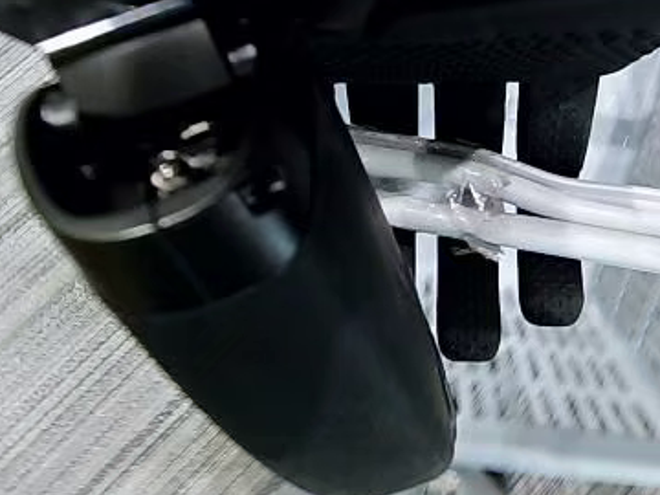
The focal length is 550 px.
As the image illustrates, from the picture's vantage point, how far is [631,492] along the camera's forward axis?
20.61 inches

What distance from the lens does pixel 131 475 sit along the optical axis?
62.1 centimetres

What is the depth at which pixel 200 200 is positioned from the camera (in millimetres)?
54

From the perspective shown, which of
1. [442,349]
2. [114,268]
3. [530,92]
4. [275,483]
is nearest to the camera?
[114,268]

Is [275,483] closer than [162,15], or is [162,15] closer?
[162,15]

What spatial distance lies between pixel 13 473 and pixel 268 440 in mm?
687

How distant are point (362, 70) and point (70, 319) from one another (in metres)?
0.679

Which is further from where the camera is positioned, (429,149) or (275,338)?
(429,149)

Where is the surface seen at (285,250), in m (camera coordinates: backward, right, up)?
(-0.058, -0.004, 0.000)

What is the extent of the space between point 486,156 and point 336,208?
45mm

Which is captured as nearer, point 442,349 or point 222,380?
point 222,380

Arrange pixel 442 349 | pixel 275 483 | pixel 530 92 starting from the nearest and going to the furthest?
pixel 530 92, pixel 442 349, pixel 275 483

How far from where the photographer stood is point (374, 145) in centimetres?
10.4

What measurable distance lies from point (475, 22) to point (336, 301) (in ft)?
0.113

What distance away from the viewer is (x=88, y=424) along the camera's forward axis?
2.111ft

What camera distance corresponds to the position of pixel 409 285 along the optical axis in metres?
0.078

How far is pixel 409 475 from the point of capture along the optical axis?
0.289 ft

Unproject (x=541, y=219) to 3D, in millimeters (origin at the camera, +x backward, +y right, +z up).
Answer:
(-99, 40, 6)

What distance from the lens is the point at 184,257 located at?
2.14 inches

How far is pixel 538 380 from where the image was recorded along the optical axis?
32.7 cm

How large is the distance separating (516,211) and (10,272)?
722 mm

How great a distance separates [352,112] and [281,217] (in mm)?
54

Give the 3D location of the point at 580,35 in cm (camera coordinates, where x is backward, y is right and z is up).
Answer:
(-6.1, 2.9, 2.5)
